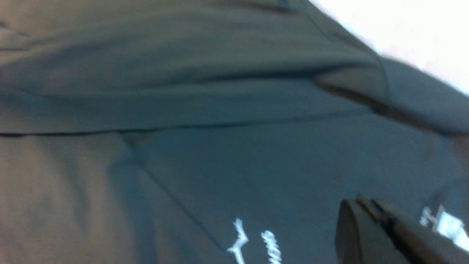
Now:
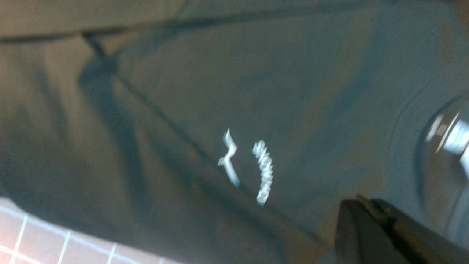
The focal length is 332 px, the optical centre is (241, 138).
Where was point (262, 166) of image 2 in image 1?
[270, 256]
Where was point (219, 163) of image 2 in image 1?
[230, 252]
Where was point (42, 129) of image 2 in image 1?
[63, 218]
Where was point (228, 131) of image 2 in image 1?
[237, 221]
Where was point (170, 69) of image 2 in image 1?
[188, 165]
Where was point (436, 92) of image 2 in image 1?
[421, 189]
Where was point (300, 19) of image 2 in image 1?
[300, 126]
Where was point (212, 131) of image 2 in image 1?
[224, 221]
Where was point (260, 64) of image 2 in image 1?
[267, 161]
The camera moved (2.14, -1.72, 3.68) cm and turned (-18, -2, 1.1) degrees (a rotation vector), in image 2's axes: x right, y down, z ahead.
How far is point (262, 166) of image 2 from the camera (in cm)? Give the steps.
In image 1: (270, 256)
Lens distortion: small
With the camera's turn undone = (270, 256) rotated by (18, 2, -1.1) degrees = (281, 147)
Parallax in x = 281 - 262 = 19 px
Pixels from centre = 281 - 241 = 40 px
Depth = (focal length * move right - pixels from centre * move ahead) / parallax = (332 * 2.14 - 40 * 3.68) / 19 = (710.48 - 147.2) / 19 = 563.28 / 19 = 29.6 cm
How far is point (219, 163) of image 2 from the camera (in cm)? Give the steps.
In image 1: (230, 252)
Lens distortion: small
With the camera's turn undone = (230, 252) rotated by (18, 2, -1.1) degrees = (243, 144)
Parallax in x = 243 - 219 = 24 px
Pixels from centre = 243 - 241 = 2 px
Depth = (focal length * move right - pixels from centre * move ahead) / parallax = (332 * 2.14 - 2 * 3.68) / 24 = (710.48 - 7.36) / 24 = 703.12 / 24 = 29.3 cm
